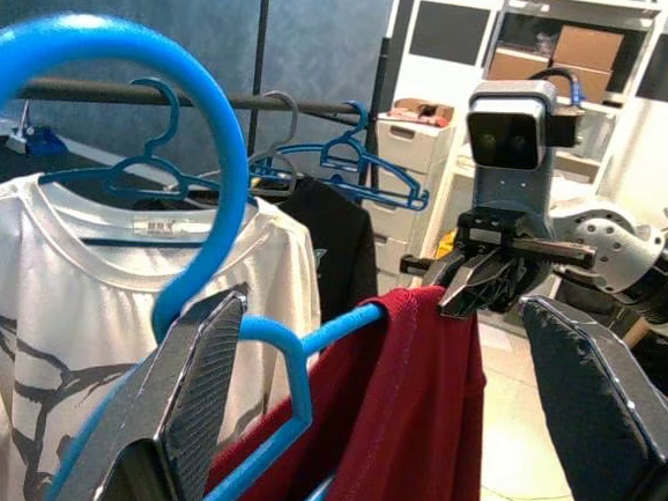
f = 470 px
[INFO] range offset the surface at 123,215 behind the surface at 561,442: 365 mm
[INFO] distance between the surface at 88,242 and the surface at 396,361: 357 mm
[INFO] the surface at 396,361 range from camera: 200 mm
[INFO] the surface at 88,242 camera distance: 442 mm
